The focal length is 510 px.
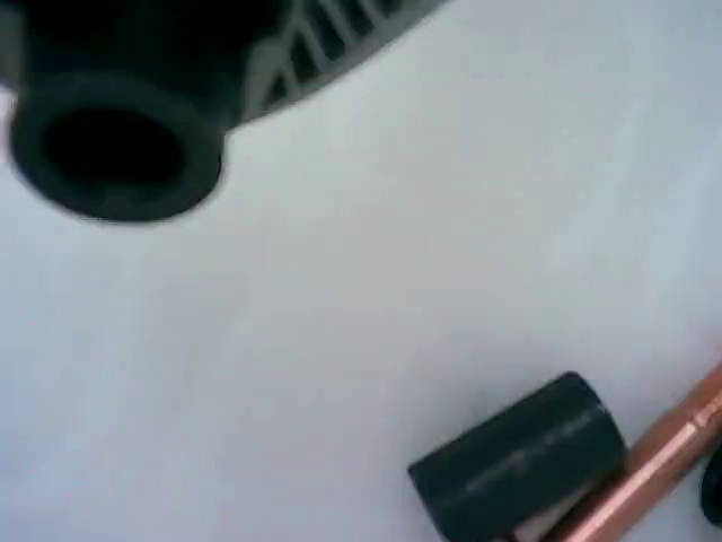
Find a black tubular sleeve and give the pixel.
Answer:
(113, 153)

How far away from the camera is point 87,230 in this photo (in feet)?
0.701

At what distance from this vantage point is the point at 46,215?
0.215 m

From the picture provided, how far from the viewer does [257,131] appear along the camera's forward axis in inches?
8.69

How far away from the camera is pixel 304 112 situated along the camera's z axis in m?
0.222
